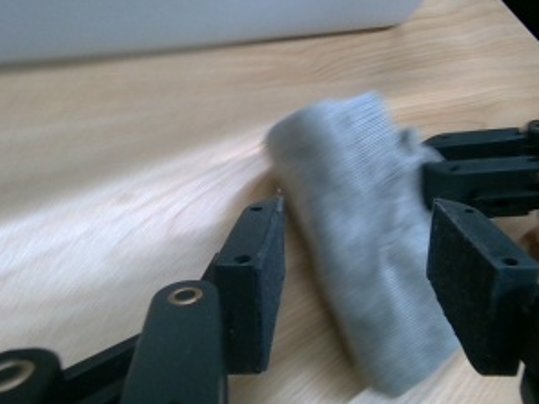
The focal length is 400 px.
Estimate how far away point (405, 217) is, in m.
0.138
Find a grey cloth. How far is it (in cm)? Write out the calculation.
Pixel: (348, 159)
Endpoints: (331, 101), (439, 365)
Apparent size = √((439 - 331)² + (365 - 101)²) = 285 px
True size ≈ 8.9 cm
Depth = focal length · true size / apparent size = 400 · 8.9 / 285 = 12.5 cm
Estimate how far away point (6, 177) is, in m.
0.098
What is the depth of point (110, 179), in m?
0.110
